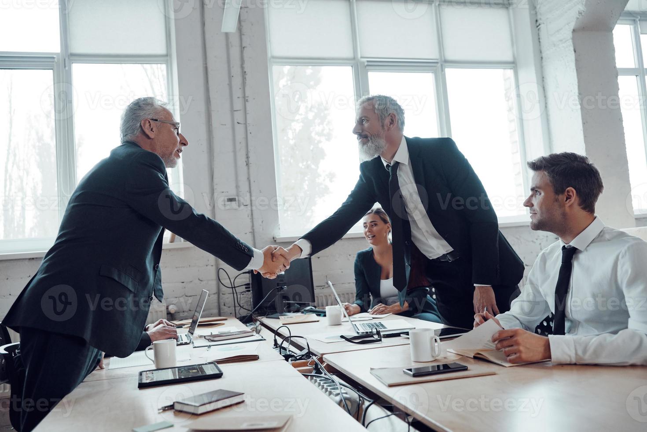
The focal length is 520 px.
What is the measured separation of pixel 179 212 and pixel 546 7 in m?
4.56

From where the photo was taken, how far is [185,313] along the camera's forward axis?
4078 millimetres

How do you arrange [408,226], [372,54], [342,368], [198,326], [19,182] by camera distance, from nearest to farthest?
[342,368], [408,226], [198,326], [19,182], [372,54]

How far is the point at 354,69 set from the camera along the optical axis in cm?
495

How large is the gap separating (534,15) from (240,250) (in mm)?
4360

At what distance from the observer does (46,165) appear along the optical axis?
4125 mm

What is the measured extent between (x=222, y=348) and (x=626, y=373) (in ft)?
4.40

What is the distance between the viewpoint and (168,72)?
175 inches

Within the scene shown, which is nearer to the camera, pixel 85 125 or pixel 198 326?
pixel 198 326

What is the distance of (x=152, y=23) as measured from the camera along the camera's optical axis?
4.43 metres

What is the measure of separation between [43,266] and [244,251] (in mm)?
799

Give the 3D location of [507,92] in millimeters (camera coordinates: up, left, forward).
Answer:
(1268, -1888, 5363)

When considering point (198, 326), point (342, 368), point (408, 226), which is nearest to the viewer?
point (342, 368)

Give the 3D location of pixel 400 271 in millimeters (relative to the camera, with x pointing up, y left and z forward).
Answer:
(-256, -355, 2398)

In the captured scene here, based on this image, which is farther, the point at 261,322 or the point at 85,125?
the point at 85,125

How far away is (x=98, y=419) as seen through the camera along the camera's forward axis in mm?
1122

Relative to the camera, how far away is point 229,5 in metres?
3.95

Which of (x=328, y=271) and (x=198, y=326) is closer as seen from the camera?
(x=198, y=326)

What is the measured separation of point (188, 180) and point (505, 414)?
3572 mm

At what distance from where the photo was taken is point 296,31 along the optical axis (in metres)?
4.78

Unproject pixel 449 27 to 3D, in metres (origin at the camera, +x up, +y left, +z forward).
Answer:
(1.88, -1.25, 5.20)

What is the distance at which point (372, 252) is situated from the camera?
3.70 m

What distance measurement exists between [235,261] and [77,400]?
0.99 meters
